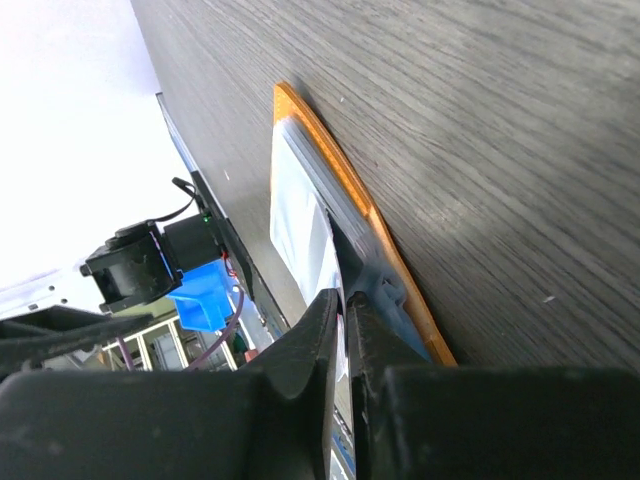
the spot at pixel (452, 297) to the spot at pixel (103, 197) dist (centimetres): 80.3
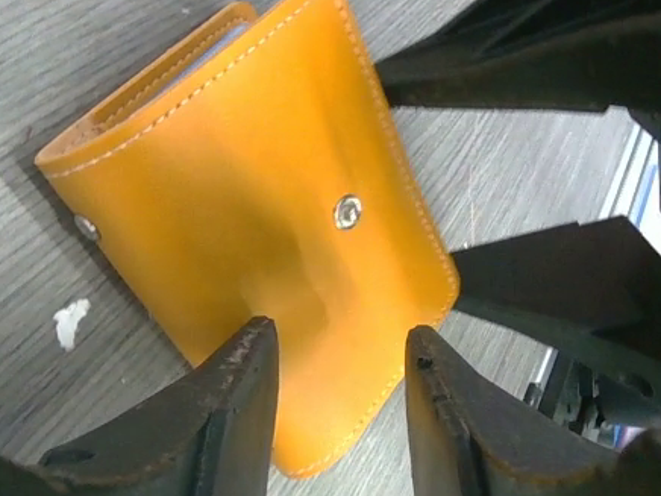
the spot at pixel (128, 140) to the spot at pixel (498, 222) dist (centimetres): 22.2
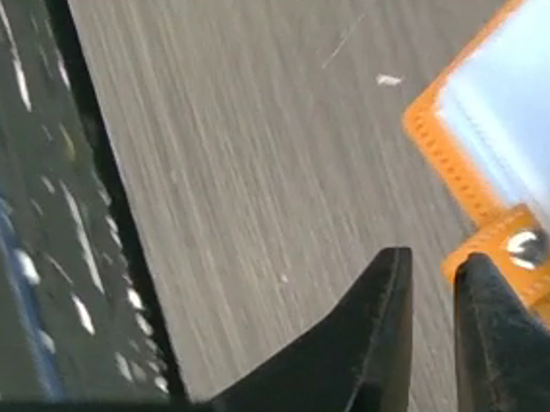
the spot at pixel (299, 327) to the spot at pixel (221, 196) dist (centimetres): 4.9
